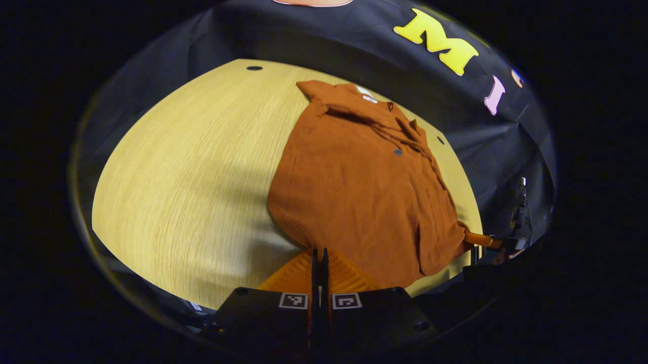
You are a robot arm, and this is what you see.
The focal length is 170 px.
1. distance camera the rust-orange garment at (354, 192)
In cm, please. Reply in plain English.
Its depth is about 25.1 centimeters.
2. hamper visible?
No.
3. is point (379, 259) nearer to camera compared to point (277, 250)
No.
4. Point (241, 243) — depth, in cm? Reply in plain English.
Estimated at 15.7 centimeters.
